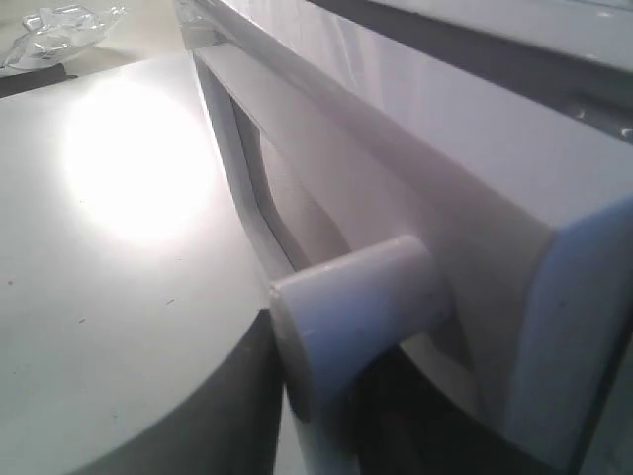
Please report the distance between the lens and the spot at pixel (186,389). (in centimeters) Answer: 33.4 cm.
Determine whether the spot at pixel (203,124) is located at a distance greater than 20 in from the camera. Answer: Yes.
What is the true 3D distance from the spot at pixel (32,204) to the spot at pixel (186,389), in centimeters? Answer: 34.4 cm.
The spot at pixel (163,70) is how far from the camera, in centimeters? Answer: 85.1 cm.
